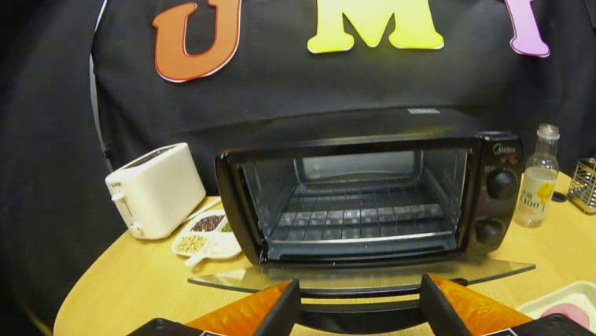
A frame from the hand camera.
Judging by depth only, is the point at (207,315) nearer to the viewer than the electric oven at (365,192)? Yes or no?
Yes

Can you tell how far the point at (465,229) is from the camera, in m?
0.220

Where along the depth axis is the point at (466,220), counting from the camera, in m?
0.217

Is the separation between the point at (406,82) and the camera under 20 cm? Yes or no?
No

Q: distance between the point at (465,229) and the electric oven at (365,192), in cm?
19.3

